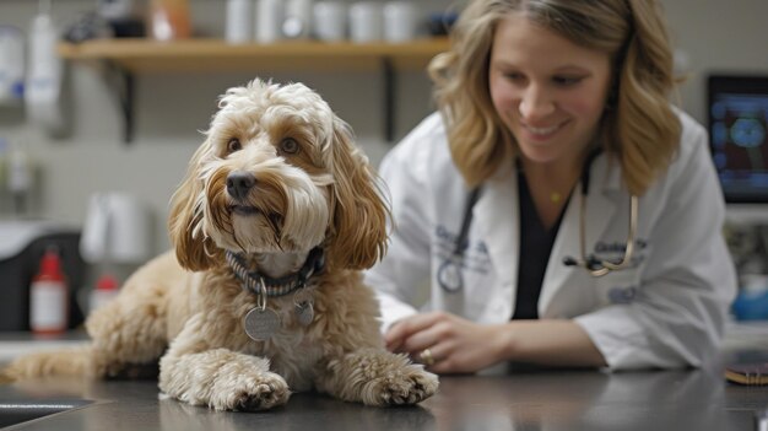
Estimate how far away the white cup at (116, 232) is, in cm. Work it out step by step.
Edge pixels: (115, 191), (115, 263)
Physical size ≈ 22.5 cm
Size in the image = 263 − 191 = 72 px
Focal length ≈ 880 px
Distance = focal length × physical size / size in the image = 880 × 22.5 / 72 = 275.0 cm
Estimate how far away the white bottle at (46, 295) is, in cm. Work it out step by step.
Edge pixels: (49, 246), (48, 333)
Physical size ≈ 25.3 cm
Size in the image = √((49 − 48)² + (333 − 246)²) = 87 px
Distance = focal length × physical size / size in the image = 880 × 25.3 / 87 = 255.9 cm
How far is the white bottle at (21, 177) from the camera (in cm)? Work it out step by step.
Edge pixels: (19, 148), (19, 214)
Physical size ≈ 21.9 cm
Size in the image = 214 − 148 = 66 px
Distance = focal length × physical size / size in the image = 880 × 21.9 / 66 = 292.0 cm
